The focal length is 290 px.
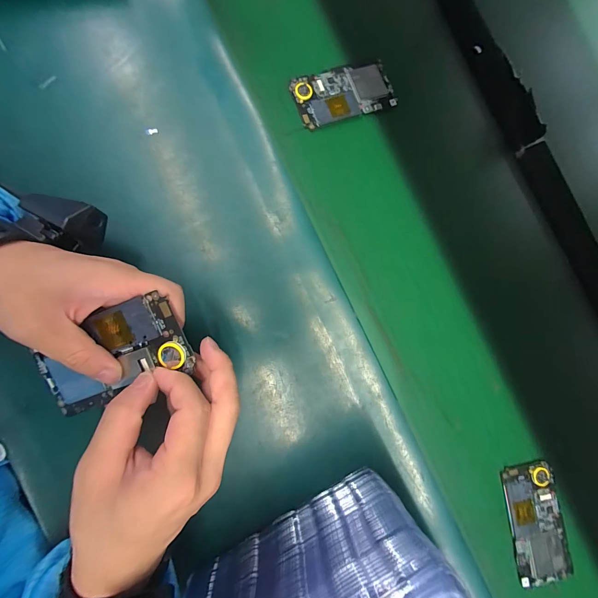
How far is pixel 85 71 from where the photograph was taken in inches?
12.56

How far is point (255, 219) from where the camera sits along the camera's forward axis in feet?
1.05

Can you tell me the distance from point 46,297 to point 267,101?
0.31m

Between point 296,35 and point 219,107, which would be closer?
point 219,107

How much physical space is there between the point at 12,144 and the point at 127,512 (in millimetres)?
368

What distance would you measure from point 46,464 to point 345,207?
1.307 ft

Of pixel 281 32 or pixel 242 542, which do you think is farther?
pixel 281 32

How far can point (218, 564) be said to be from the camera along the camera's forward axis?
0.898 ft

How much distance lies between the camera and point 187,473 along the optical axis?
17.1 cm

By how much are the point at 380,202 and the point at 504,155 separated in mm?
202

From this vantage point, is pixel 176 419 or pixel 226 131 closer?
pixel 176 419

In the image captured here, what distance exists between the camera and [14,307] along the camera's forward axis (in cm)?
18.6

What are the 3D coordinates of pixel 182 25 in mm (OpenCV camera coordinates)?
(-132, -312, 334)

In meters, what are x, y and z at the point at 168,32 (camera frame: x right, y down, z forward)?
(-0.147, -0.302, 0.332)

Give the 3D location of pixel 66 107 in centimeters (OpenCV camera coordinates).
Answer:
(-24.7, -20.4, 31.3)

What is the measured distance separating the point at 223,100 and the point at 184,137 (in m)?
0.06

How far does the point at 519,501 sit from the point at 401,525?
22.0 cm

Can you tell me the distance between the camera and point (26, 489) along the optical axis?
27.1 centimetres

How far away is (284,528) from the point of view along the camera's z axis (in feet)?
0.90

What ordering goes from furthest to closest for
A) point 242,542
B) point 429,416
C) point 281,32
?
1. point 281,32
2. point 429,416
3. point 242,542

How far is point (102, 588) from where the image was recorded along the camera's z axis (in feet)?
0.60

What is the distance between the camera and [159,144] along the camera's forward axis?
319mm

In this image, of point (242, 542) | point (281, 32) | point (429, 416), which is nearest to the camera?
point (242, 542)
